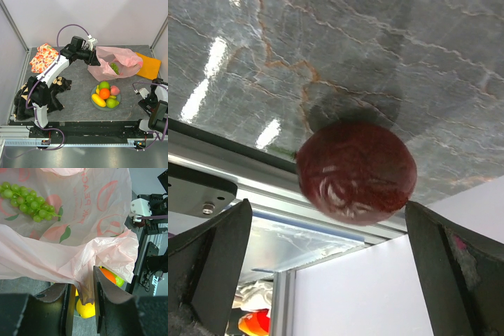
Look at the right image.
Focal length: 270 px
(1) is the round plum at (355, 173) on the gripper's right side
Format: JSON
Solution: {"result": true}
